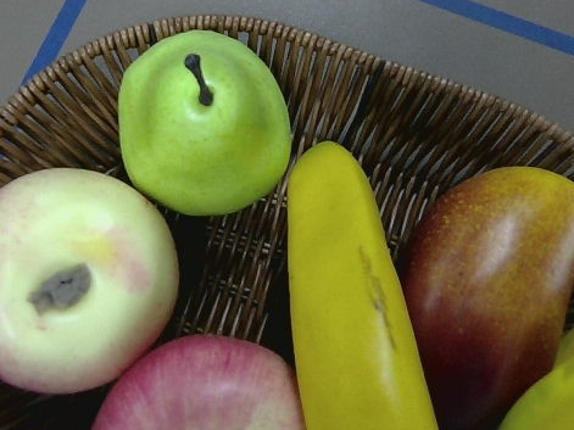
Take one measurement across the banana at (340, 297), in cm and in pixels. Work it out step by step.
Actual span ~ 3.7 cm
Edges: (290, 310), (399, 283)
Span in the image = sqrt((399 - 290)**2 + (310 - 283)**2) = 112 px
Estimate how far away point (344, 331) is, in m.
0.16
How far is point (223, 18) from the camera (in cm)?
24.6
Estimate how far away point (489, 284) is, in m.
0.19
